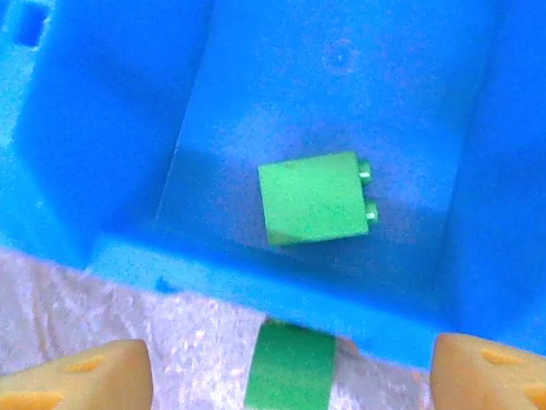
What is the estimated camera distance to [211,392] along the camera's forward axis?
0.744 ft

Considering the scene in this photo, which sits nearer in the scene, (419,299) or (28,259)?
(419,299)

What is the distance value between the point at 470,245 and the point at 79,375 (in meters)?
0.139

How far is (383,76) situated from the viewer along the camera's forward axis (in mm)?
223

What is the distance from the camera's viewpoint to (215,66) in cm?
23.1

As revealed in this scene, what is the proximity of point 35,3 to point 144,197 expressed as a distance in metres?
0.100

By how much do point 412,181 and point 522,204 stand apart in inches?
3.21

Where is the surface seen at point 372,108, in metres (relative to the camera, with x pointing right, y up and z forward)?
(0.045, 0.043, 0.222)

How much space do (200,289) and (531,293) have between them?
10.3 centimetres

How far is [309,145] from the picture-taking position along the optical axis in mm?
224

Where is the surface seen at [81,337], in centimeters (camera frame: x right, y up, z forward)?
(-8.7, -6.0, 23.4)

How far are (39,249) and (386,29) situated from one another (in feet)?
0.558

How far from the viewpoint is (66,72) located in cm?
13.6

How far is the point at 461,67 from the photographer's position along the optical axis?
0.219m

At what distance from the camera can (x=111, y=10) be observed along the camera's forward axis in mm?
150

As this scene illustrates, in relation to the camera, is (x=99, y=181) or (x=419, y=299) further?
(x=419, y=299)

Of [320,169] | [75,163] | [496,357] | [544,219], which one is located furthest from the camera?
[320,169]

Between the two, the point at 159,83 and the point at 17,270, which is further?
the point at 17,270

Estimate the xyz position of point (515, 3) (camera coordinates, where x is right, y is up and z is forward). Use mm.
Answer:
(97, 80, 192)

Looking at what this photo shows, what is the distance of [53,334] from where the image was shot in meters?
0.236

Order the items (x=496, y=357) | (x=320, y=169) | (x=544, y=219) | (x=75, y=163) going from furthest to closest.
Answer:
(x=320, y=169) → (x=75, y=163) → (x=544, y=219) → (x=496, y=357)

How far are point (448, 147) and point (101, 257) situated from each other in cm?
14.9

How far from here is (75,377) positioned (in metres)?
0.077
